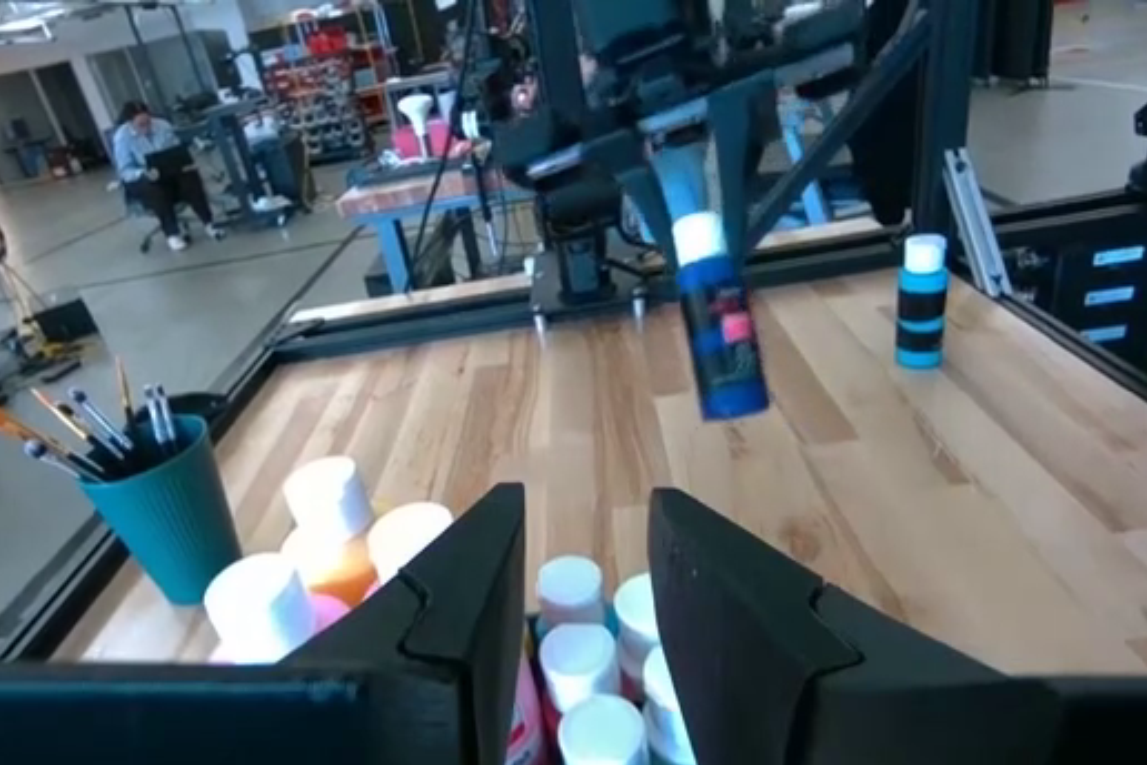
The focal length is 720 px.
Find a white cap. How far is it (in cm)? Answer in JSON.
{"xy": [601, 726], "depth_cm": 21.9}
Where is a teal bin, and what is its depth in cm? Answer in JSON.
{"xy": [161, 508], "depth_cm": 43.2}
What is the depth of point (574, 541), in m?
0.46
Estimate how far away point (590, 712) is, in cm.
22.4
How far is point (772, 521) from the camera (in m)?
0.44
